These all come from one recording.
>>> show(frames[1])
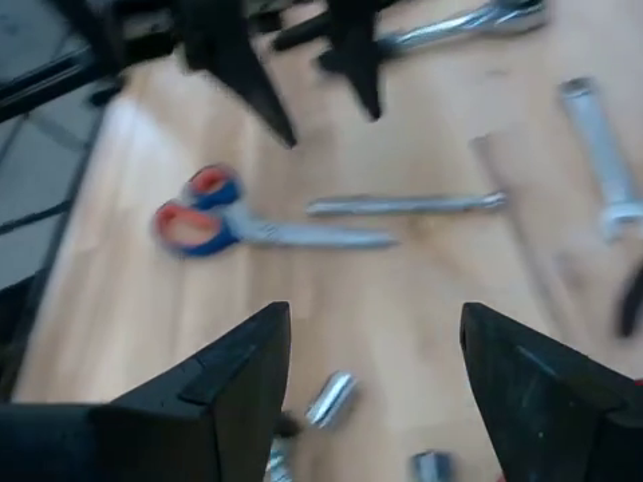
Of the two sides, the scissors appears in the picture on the left.
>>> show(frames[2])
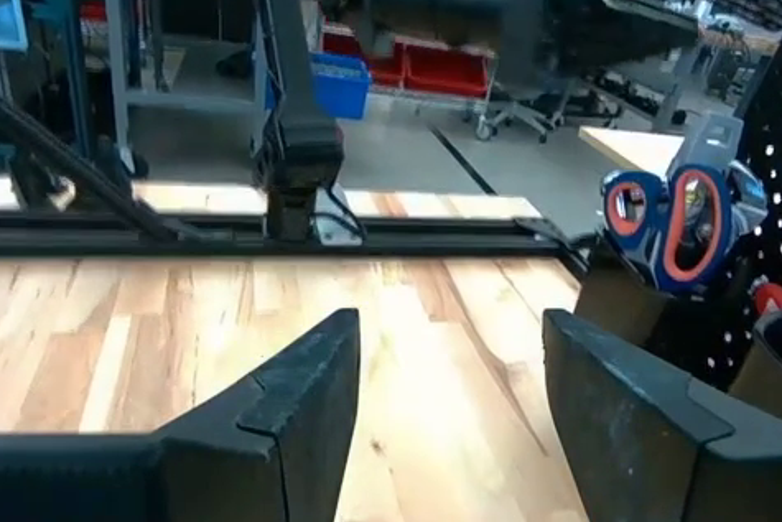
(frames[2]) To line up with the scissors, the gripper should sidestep right.
